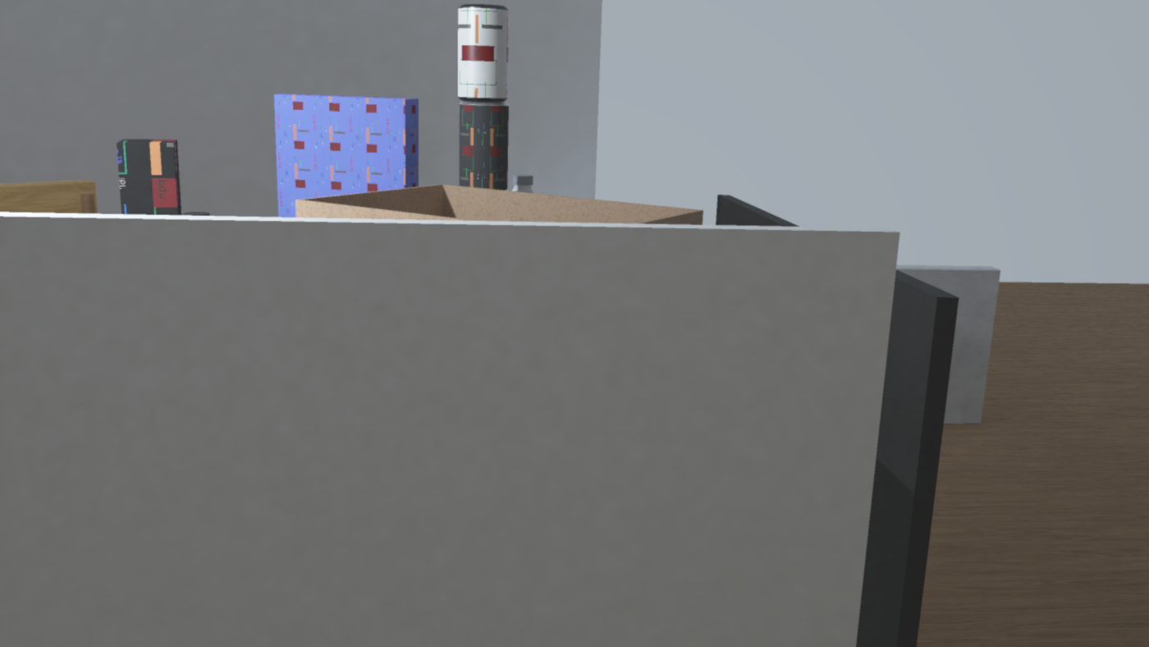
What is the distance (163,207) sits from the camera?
4.283 ft

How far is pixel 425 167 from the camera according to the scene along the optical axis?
578.0 centimetres

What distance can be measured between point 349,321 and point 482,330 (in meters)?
0.100

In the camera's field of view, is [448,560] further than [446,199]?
No

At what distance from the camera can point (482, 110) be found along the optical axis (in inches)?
52.42

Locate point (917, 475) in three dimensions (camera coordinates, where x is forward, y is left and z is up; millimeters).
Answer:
(928, -315, -139)

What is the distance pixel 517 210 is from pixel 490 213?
4.3 centimetres

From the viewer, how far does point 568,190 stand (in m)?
6.720

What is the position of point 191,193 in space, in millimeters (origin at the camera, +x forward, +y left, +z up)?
(4759, 1798, 611)

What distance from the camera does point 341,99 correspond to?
1371 mm

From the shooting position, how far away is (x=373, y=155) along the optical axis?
1.379 metres

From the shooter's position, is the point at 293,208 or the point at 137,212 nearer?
the point at 137,212

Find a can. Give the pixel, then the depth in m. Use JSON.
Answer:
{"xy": [482, 52], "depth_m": 1.310}

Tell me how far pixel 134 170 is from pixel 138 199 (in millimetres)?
38

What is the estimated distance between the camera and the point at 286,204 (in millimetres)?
1420

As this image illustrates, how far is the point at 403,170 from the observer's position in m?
1.376

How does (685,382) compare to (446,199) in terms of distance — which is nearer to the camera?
(685,382)

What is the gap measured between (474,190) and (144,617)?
2.269 ft
